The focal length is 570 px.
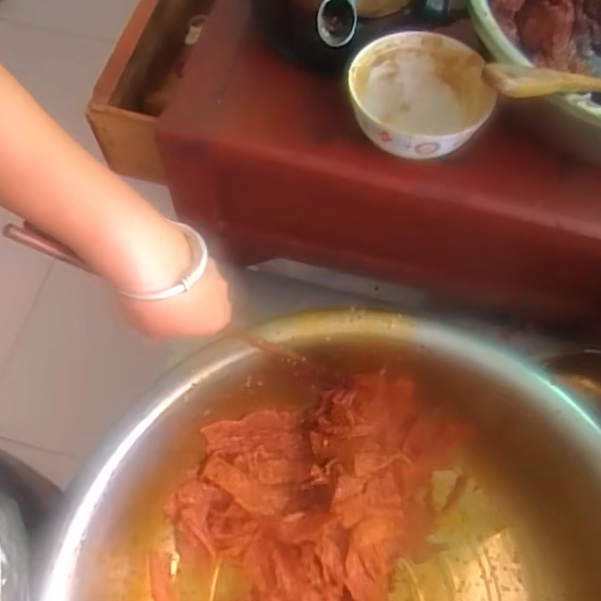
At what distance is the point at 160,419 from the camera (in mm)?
541

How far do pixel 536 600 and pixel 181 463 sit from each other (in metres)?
0.408

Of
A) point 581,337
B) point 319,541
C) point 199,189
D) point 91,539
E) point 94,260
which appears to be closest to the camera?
point 94,260

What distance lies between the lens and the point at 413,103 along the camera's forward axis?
58.5 centimetres

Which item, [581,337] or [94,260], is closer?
[94,260]

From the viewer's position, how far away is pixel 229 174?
2.073 ft

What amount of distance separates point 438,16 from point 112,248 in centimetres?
43.0

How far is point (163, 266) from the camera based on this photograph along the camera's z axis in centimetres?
37.4

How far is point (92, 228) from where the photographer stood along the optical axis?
0.352 meters

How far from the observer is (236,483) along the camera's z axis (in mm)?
619

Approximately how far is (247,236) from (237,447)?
0.861 feet

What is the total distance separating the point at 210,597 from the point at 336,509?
0.172 meters

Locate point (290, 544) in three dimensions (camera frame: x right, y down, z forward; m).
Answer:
(-0.011, 0.261, 0.607)

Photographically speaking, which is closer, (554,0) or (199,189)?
(554,0)

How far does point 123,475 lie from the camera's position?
1.766 feet

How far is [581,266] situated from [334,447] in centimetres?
32.9

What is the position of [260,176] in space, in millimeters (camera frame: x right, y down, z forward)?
(-44, -135, 623)

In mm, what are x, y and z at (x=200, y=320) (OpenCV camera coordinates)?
(-72, 14, 408)

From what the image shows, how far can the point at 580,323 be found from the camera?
2.404ft

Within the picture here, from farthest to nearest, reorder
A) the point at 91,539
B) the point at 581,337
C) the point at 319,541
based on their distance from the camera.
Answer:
the point at 581,337 → the point at 319,541 → the point at 91,539

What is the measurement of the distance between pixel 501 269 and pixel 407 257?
0.354 ft

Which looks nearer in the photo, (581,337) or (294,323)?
(294,323)

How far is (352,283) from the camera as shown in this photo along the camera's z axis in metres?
0.800
